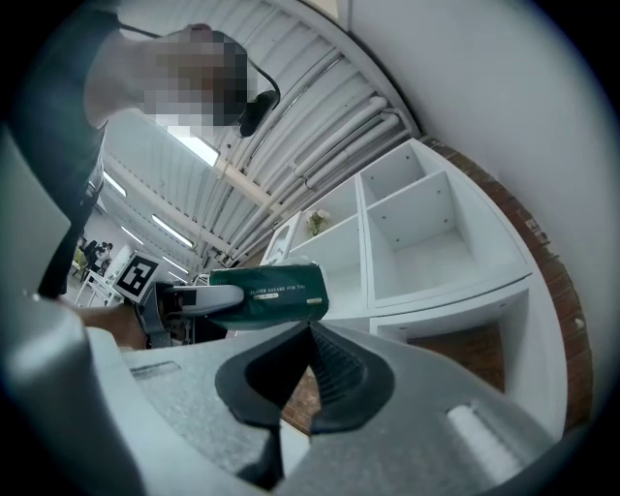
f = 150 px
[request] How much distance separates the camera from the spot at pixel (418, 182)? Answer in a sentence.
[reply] I'd say 354 millimetres.
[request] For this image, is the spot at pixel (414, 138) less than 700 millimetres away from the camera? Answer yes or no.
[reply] No.
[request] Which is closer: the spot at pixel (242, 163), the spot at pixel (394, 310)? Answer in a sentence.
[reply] The nearer one is the spot at pixel (394, 310).
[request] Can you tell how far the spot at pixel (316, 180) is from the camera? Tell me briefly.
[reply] 1451 millimetres, roughly.
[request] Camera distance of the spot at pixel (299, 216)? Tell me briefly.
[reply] Close to 947 millimetres.
